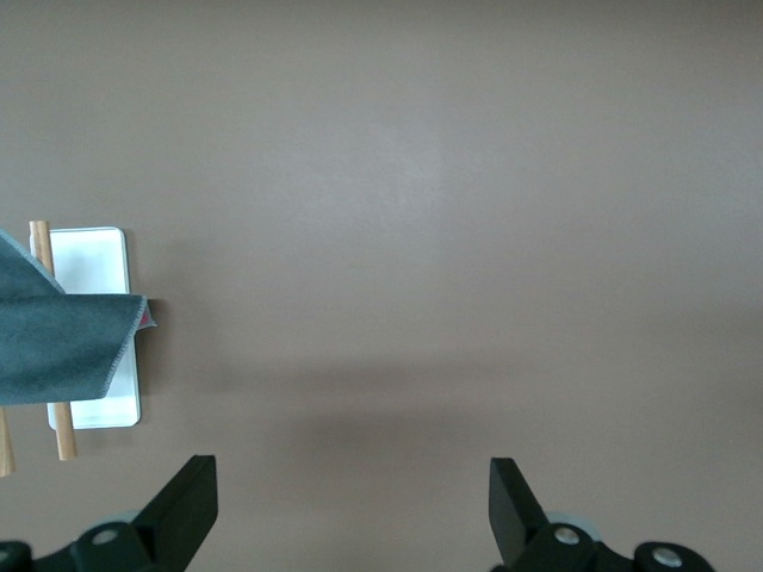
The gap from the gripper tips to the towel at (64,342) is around 16.3 inches.
